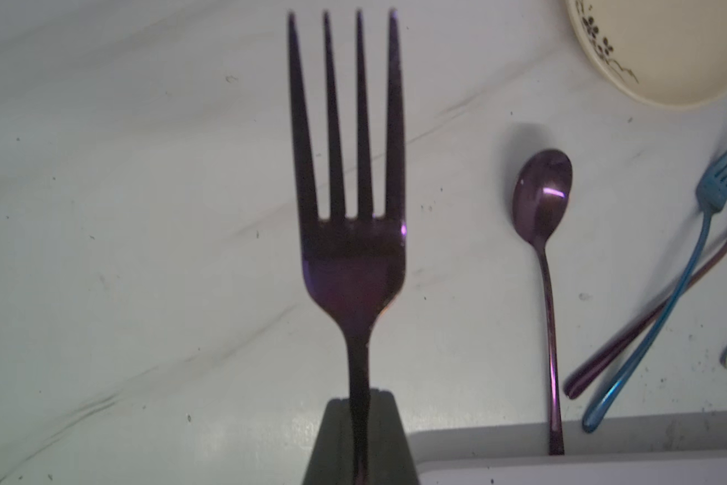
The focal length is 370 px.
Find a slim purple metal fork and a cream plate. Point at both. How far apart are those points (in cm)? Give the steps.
Slim purple metal fork: pixel (351, 250), depth ≈ 9.1 cm
Cream plate: pixel (672, 16), depth ≈ 23.0 cm
Difference in the image plane ≈ 23.6 cm
Depth difference = 23.0 − 9.1 = 13.9 cm
Straight-line distance = √(difference in the image plane² + depth difference²) = √(23.6² + 13.9²) = 27.4 cm
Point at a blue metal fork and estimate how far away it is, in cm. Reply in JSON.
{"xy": [724, 174], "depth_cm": 24.6}
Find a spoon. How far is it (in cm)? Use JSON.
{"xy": [543, 186], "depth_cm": 20.7}
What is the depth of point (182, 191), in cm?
19.6
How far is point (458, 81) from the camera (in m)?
0.22
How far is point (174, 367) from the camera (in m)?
0.20
